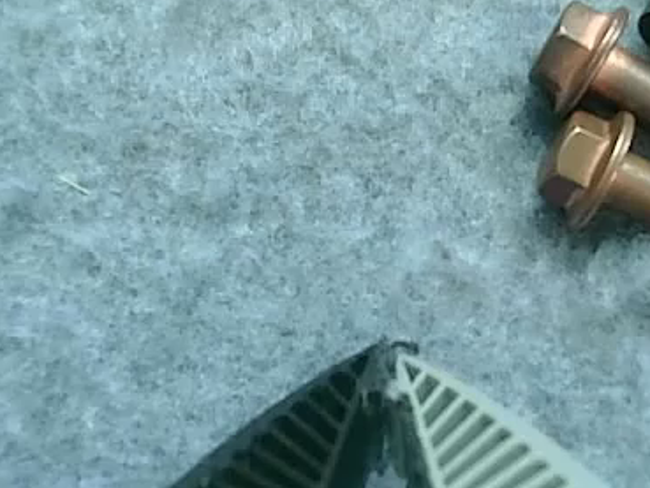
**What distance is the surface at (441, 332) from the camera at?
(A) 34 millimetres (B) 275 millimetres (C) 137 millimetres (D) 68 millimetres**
C

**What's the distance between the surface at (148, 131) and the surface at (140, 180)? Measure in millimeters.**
9 millimetres.

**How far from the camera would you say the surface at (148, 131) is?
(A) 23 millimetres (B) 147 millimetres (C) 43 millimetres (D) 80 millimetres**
B

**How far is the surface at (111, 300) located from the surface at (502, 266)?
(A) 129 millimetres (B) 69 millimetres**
B

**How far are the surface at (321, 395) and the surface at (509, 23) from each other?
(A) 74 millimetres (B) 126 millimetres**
A

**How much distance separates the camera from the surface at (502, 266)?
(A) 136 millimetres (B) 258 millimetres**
A

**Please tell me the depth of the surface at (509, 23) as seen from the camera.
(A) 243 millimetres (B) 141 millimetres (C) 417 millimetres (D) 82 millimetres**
B

